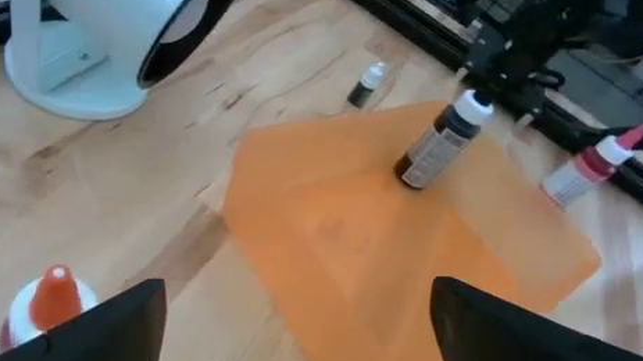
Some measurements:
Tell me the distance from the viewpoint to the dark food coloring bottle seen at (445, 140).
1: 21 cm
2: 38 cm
2

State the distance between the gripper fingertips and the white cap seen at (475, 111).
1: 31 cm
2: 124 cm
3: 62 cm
1

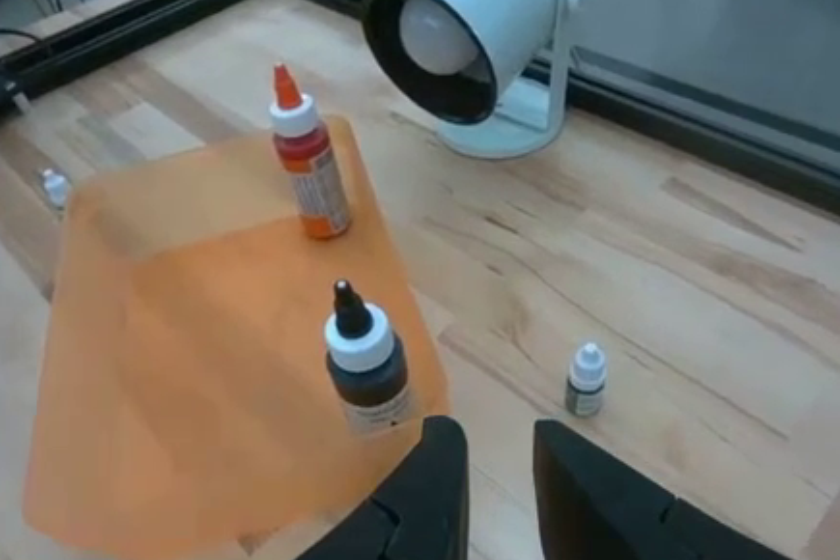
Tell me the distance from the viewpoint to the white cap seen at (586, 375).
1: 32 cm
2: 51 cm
1

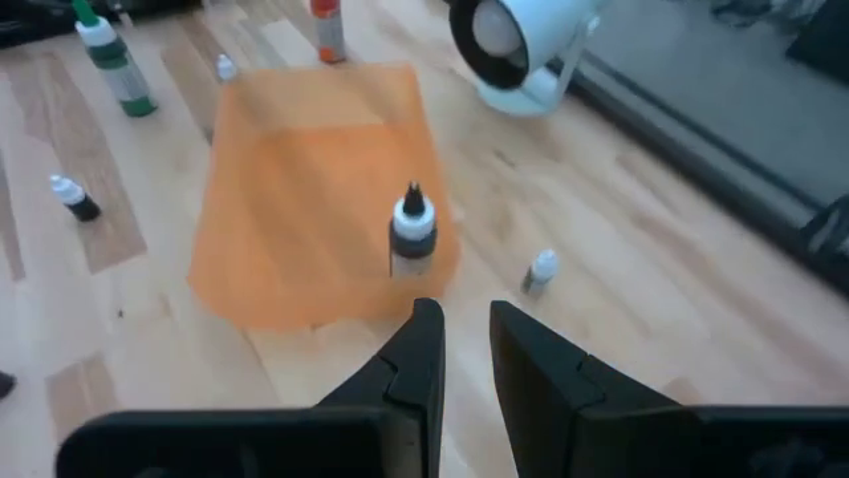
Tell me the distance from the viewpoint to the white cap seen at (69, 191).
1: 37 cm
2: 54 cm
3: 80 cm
1

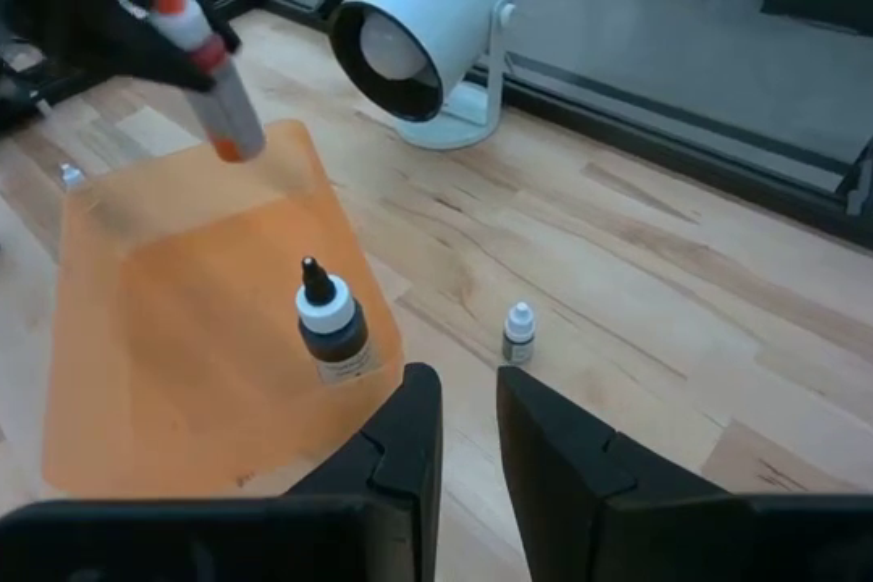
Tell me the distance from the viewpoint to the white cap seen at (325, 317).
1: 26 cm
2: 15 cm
1

